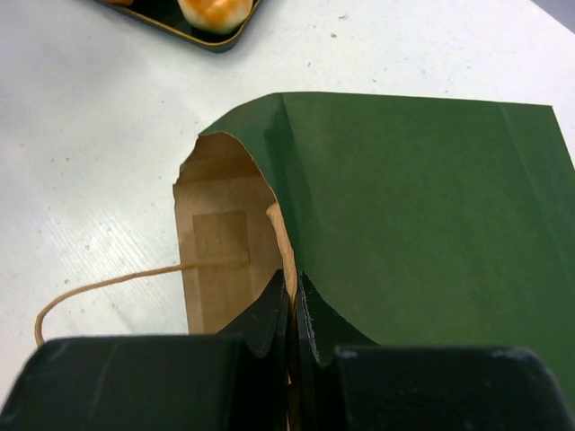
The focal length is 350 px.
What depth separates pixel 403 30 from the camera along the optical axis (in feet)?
1.314

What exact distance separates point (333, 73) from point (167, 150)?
0.196 metres

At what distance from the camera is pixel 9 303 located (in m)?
0.322

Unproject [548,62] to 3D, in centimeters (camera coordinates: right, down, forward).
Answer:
(28.9, -18.1, 39.8)

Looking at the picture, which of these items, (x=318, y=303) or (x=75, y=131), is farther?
(x=75, y=131)

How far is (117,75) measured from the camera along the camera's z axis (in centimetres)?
37.7

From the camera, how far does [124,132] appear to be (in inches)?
14.27

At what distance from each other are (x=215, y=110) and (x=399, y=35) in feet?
0.741

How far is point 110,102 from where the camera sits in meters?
0.370

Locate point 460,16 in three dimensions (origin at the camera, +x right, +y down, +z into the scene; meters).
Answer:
(0.194, -0.239, 0.408)

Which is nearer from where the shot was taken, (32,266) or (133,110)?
(32,266)

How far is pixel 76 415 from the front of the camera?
1.16 inches

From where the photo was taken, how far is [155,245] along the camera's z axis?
0.338m

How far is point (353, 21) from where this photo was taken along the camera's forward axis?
0.401 m

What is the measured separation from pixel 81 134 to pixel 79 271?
0.142 meters

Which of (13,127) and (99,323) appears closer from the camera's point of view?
(99,323)

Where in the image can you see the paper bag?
(422, 206)

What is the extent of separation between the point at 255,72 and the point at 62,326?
31.5cm
